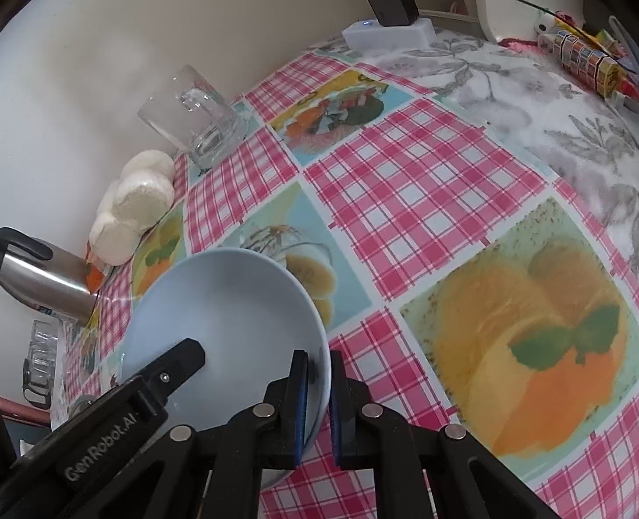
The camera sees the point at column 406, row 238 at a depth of 0.144 metres.
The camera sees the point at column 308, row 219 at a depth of 0.182 metres.
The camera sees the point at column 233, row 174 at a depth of 0.254 metres.
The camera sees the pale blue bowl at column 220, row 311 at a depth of 0.152 metres.
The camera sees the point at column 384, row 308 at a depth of 0.133 metres.
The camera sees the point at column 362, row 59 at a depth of 0.256 metres.
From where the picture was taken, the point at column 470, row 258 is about 0.123 metres away.
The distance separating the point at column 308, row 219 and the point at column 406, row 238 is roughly 0.069 metres.
